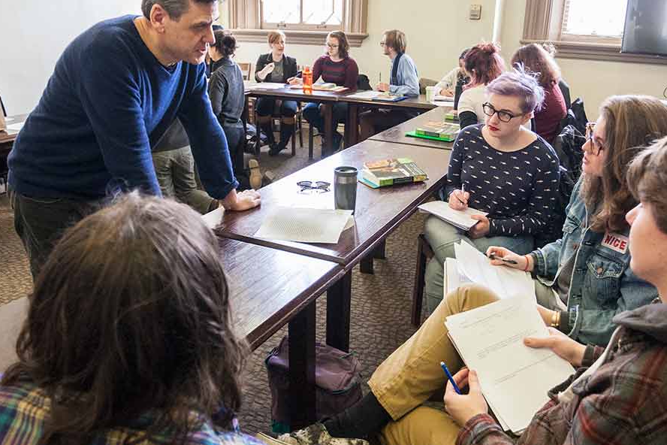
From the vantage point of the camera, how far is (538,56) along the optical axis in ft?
10.0

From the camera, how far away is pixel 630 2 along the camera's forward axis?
445 centimetres

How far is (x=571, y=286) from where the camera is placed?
151cm

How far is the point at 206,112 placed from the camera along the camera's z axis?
175cm

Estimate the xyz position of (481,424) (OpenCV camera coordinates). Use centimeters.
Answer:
(27, 37, 103)

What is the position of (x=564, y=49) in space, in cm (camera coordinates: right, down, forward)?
(219, -165, 519)

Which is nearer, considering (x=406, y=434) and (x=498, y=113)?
(x=406, y=434)

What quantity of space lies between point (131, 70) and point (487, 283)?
116 centimetres

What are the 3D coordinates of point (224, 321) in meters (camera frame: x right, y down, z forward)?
(-0.13, 0.12, 0.69)

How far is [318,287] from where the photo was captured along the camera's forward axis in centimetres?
131

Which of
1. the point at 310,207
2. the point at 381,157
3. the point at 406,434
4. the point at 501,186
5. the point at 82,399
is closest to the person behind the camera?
the point at 82,399

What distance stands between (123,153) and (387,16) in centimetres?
512

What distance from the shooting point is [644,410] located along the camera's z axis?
2.35 feet

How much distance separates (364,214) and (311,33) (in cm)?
507

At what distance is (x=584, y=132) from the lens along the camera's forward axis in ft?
10.3

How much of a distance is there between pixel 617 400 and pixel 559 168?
1505mm

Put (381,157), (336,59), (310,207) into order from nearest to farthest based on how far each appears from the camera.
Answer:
(310,207), (381,157), (336,59)

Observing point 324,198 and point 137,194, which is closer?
point 137,194

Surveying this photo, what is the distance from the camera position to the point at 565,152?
2.44 m

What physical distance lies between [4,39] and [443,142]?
3.75 metres

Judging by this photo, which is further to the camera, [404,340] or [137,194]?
[404,340]

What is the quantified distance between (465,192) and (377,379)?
1.02 m

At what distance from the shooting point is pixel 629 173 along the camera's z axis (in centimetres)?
91
